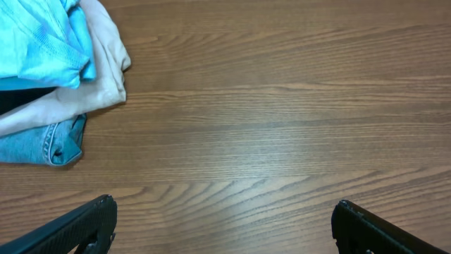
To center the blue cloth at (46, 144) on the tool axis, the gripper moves 10.0 inches left and 3.6 inches down.
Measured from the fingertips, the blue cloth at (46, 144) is 13.4 inches away.
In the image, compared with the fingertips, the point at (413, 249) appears lower.
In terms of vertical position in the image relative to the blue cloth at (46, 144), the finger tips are further down.
